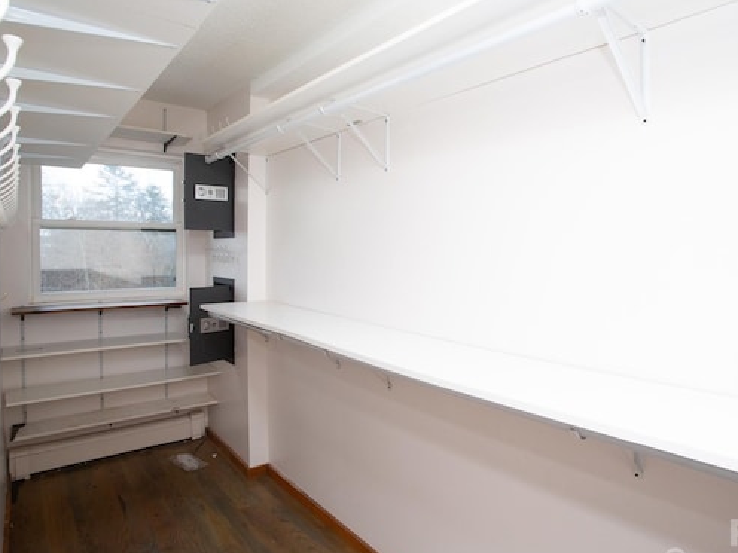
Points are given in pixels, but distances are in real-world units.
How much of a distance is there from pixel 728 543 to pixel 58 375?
3969mm

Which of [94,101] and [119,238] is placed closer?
[94,101]

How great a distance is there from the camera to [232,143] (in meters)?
2.94

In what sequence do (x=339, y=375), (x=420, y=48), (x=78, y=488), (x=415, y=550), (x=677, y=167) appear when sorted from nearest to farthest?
(x=677, y=167), (x=420, y=48), (x=415, y=550), (x=339, y=375), (x=78, y=488)

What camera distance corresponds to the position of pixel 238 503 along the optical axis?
302 cm

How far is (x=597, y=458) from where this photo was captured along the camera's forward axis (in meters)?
1.38

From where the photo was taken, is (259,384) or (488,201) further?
(259,384)

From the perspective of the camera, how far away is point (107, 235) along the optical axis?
12.2 ft

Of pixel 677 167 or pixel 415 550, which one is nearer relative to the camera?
pixel 677 167

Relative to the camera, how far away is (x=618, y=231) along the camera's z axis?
132 centimetres

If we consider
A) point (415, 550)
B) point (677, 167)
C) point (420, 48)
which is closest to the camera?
point (677, 167)

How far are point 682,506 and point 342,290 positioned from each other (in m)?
1.74

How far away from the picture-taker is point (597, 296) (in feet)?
4.50

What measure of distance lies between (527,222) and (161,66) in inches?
47.2

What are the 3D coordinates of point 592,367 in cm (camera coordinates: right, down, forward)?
(69, 28, 138)

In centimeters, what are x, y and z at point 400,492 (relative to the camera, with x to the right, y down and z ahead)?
(15, 102, 219)

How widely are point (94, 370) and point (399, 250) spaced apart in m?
2.80

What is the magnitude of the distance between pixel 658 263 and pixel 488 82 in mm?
886

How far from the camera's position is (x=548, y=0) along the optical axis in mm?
1170

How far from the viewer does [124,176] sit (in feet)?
12.4

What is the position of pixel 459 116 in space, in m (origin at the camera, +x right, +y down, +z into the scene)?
(0.35, -0.62, 1.82)

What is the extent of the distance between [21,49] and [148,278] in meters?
2.85

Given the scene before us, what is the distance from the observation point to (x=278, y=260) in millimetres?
3160
